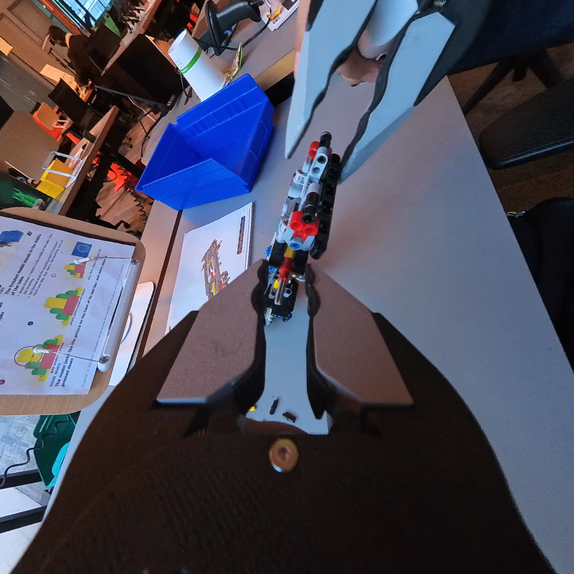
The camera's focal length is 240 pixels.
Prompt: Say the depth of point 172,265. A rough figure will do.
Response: 54 centimetres.

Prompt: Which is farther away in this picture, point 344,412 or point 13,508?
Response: Point 13,508.

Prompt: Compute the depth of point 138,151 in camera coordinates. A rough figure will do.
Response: 349 centimetres.

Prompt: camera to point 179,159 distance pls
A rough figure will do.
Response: 63 centimetres.

